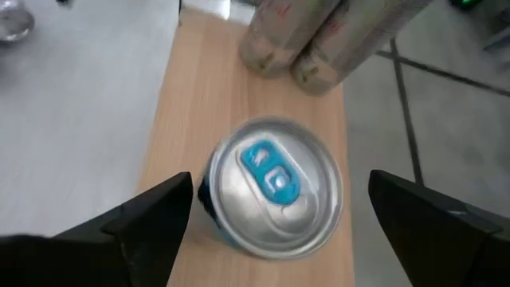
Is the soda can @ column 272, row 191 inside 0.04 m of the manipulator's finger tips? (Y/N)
Y

